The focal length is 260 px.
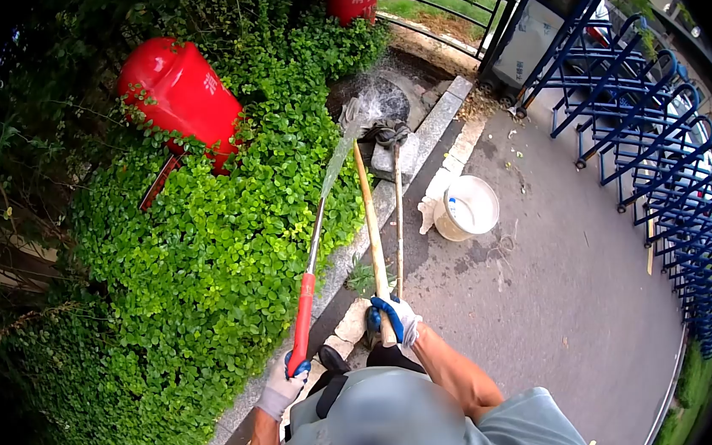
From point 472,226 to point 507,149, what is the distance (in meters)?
0.72

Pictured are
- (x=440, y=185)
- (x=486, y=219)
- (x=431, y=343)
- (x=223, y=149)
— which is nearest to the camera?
(x=431, y=343)

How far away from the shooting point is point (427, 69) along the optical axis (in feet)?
5.61

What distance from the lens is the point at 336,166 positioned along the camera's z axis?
2.712 ft

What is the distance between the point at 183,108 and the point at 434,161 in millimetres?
1407

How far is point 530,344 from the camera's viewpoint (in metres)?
1.19

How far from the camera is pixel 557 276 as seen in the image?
1313 mm

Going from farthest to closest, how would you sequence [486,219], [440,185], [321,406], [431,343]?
[440,185] → [486,219] → [431,343] → [321,406]

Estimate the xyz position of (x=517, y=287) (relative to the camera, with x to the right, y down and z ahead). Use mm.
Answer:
(967, 382, 1308)

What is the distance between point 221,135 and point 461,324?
158.8 cm

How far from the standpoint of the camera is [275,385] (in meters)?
0.41

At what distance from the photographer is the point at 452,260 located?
54.29 inches

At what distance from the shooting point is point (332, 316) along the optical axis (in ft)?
4.19

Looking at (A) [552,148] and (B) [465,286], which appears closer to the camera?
(B) [465,286]

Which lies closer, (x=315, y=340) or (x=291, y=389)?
(x=291, y=389)

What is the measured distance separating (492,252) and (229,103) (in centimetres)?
163.9

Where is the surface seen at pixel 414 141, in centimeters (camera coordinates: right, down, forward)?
(31.6, -43.9, 134.7)

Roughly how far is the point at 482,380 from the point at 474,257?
111.9cm

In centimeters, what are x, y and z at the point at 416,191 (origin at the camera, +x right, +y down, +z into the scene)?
(35.0, -18.1, 147.8)

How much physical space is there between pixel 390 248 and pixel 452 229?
13.74 inches

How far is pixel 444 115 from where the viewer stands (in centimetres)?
159.1

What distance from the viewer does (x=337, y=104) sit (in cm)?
151.9

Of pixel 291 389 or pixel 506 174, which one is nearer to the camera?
pixel 291 389
